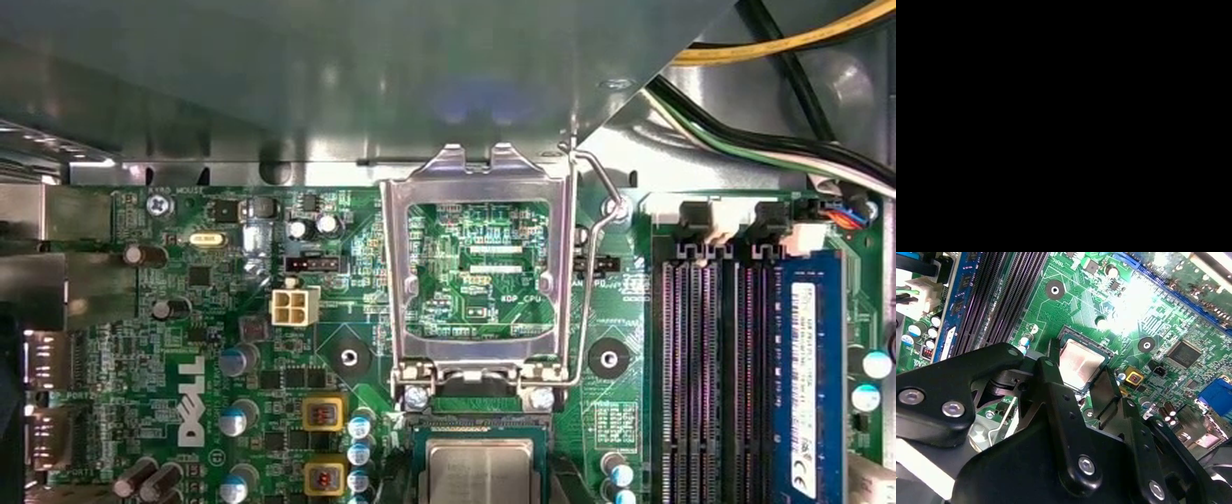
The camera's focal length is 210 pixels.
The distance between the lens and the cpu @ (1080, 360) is 15.2 centimetres.
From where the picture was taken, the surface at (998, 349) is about 10.3 centimetres away.
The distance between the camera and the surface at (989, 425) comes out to 20.5 centimetres.
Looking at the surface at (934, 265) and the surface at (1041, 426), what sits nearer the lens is the surface at (1041, 426).
